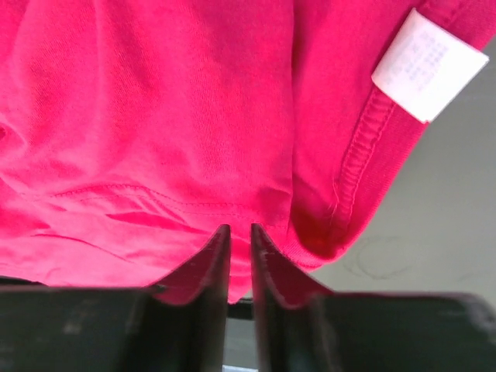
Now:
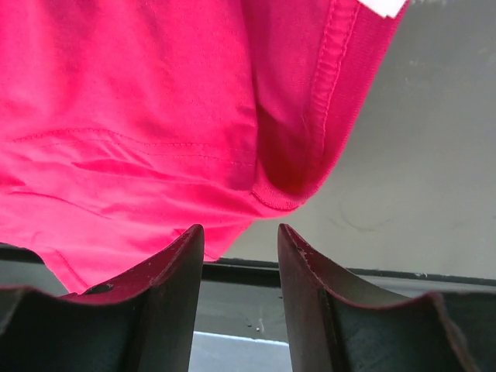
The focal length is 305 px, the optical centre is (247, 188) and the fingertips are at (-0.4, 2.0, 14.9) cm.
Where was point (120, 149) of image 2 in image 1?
[154, 204]
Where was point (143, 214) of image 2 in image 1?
[168, 260]
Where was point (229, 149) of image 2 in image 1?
[263, 212]
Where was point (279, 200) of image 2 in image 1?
[306, 258]
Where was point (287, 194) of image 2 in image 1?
[313, 254]
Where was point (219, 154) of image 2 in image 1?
[253, 216]
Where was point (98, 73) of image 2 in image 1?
[146, 142]
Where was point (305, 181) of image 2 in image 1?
[331, 241]
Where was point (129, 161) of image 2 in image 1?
[162, 215]
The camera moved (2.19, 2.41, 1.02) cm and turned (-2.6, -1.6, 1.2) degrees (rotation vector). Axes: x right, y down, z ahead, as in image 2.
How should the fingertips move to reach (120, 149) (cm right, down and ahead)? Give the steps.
Match in image 1: (154, 204)
Lens distortion: small
Corrected for the turn = (154, 204) rotated by (2.6, 1.6, -1.2) degrees = (164, 192)
Shift in x = 164 - 120 = 44 px
Pixels from centre = 164 - 247 = -83 px
Depth = (focal length * move right - pixels from centre * move ahead) / shift = (305 * 2.19 - (-83) * 1.02) / 44 = (667.95 - (-84.66)) / 44 = 752.61 / 44 = 17.1 cm
Right of the camera = (x - centre x) * depth / focal length = (120 - 247) * 17.1 / 305 = -7.1 cm
Down from the camera = (y - centre y) * depth / focal length = (149 - 188) * 17.1 / 305 = -2.2 cm
Offset = (right, down, depth) - fingertips = (-7.1, -2.2, 17.1) - (-0.4, 2.0, 14.9) = (-6.7, -4.2, 2.2) cm
Between the fingers? no
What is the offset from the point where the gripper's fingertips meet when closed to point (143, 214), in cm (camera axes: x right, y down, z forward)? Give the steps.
Match in image 1: (168, 260)
Lens distortion: small
Corrected for the turn = (168, 260) rotated by (2.6, 1.6, -1.2) degrees = (179, 247)
Shift in x = 179 - 143 = 36 px
Pixels from centre = 179 - 247 = -68 px
Depth = (focal length * move right - pixels from centre * move ahead) / shift = (305 * 2.19 - (-68) * 1.02) / 36 = (667.95 - (-69.36)) / 36 = 737.31 / 36 = 20.5 cm
Right of the camera = (x - centre x) * depth / focal length = (143 - 247) * 20.5 / 305 = -7.0 cm
Down from the camera = (y - centre y) * depth / focal length = (214 - 188) * 20.5 / 305 = 1.7 cm
Offset = (right, down, depth) - fingertips = (-7.0, 1.7, 20.5) - (-0.4, 2.0, 14.9) = (-6.6, -0.3, 5.6) cm
Between the fingers? no
